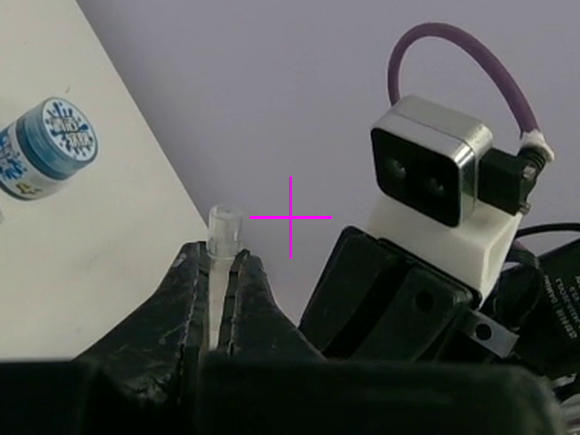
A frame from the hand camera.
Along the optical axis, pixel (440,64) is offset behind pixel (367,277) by 46.3 cm.
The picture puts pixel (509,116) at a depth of 70.2 cm.
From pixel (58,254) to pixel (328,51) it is 40.1 cm.
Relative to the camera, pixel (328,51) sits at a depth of 72.4 cm.
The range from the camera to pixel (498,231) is 23.6 cm.
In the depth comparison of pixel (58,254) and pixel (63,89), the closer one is pixel (58,254).
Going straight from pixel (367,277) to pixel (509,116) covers 53.3 cm.
